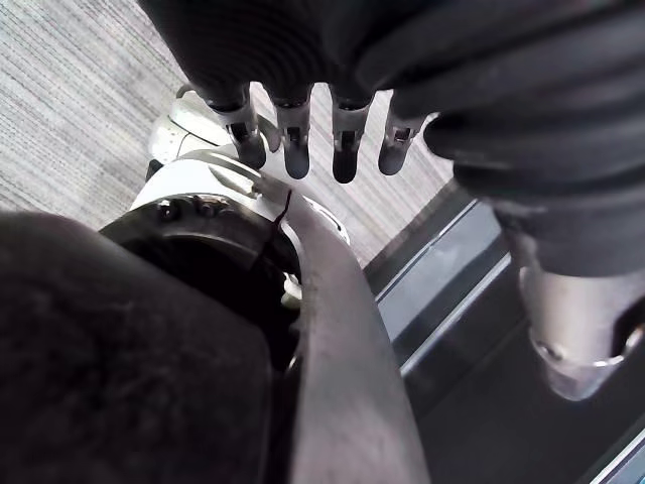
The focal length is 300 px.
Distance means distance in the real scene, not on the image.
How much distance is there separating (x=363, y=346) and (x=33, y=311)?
0.071 meters

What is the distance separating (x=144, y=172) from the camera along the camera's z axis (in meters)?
0.564

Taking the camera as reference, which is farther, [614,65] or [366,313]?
[366,313]

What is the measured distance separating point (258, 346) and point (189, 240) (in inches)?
4.22

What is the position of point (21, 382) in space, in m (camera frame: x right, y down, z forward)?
(-0.040, 0.017, 0.039)

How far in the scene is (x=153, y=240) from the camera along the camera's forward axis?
0.156m

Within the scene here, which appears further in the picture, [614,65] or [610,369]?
[610,369]

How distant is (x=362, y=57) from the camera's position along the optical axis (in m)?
0.064

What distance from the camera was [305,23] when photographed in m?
0.064

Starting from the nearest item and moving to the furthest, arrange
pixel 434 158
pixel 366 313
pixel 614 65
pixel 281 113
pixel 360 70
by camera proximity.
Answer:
pixel 614 65, pixel 360 70, pixel 366 313, pixel 281 113, pixel 434 158

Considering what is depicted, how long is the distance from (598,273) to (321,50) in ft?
0.267

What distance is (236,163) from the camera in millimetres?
183

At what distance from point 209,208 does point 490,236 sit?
628 mm

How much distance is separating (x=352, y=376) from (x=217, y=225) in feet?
0.374

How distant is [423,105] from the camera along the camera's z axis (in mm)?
66

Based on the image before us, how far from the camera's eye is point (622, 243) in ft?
0.207

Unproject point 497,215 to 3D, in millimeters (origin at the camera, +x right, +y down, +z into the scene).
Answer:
(41, -9, 77)

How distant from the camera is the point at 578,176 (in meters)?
0.057

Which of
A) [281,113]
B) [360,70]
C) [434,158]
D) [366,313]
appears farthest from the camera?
[434,158]

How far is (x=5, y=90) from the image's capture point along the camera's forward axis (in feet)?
1.558

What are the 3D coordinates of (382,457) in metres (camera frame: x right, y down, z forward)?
(0.012, 0.048, 0.072)

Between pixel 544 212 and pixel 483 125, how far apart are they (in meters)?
0.022

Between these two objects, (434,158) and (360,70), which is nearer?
(360,70)
